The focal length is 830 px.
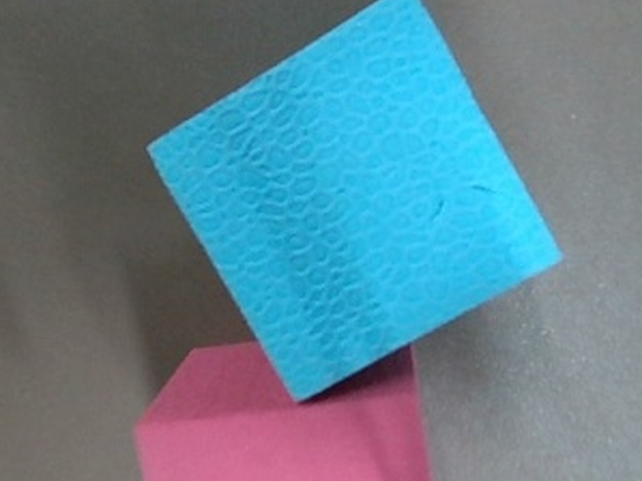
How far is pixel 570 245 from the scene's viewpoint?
0.216 m

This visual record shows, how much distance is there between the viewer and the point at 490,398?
223mm

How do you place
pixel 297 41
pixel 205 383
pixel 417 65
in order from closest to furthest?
1. pixel 417 65
2. pixel 205 383
3. pixel 297 41

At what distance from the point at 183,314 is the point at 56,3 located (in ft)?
0.291

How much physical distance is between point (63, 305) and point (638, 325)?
153mm

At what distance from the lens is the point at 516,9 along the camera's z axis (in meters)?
0.209

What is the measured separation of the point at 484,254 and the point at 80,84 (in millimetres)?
120

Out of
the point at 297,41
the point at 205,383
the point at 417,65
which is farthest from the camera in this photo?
the point at 297,41

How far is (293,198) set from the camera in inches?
6.20

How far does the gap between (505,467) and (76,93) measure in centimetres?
15.2

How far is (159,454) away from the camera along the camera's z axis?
0.169 metres

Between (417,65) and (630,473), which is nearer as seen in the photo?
(417,65)

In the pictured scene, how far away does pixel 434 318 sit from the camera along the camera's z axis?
0.159 meters

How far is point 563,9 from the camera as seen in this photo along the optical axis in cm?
20.9

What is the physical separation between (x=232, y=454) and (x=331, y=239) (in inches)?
1.92

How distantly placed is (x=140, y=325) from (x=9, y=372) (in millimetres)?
42

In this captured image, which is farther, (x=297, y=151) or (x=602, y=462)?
(x=602, y=462)

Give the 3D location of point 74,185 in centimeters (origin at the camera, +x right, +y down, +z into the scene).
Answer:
(-6.7, -1.5, 22.1)

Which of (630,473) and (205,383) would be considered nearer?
(205,383)

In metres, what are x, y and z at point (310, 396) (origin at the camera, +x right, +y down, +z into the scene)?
(-0.002, 0.032, 0.170)

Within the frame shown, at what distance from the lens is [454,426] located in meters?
0.224

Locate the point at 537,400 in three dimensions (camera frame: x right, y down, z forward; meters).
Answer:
(0.057, 0.042, 0.222)

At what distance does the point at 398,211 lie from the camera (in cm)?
15.7
